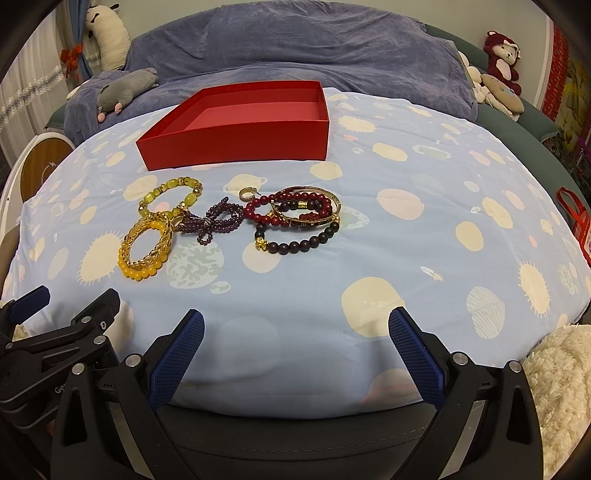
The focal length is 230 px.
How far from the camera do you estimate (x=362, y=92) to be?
774 mm

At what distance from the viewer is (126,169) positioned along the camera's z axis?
10.47 inches

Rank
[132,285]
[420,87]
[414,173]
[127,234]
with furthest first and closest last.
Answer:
[420,87], [414,173], [127,234], [132,285]

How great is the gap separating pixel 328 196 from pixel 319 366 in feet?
0.49

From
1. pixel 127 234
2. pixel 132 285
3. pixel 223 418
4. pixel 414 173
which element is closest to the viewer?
pixel 223 418

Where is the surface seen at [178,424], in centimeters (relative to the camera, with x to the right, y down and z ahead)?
(-7.5, 11.2, 9.8)

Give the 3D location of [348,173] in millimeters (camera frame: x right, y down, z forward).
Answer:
(55, -81, 233)

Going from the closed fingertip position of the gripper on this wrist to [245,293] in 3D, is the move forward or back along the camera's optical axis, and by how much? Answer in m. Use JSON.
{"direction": "forward", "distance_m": 0.022}

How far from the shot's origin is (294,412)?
10.7 centimetres

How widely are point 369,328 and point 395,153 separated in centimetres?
23.5

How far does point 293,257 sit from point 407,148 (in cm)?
24.3

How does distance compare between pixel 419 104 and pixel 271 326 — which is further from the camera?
pixel 419 104

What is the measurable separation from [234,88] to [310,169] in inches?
11.67

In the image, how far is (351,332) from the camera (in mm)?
133

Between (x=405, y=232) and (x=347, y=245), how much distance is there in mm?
56

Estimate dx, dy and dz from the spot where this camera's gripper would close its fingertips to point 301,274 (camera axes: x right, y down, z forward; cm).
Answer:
(0.3, -1.8, 3.1)

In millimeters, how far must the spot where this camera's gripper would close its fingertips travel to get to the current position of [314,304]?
19

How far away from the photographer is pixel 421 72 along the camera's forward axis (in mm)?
832

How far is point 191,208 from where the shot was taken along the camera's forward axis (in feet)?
0.67

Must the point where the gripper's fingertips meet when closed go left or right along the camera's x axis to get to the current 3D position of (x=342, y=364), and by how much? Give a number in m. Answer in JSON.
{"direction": "right", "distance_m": 0.026}

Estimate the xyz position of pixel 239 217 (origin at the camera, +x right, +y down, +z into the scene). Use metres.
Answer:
(-0.048, -0.026, 0.189)

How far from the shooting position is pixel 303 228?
18.6cm

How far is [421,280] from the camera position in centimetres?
15.3

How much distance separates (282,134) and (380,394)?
0.798 feet

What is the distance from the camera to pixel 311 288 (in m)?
0.15

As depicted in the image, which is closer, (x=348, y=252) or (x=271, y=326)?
(x=271, y=326)

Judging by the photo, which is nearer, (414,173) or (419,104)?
(414,173)
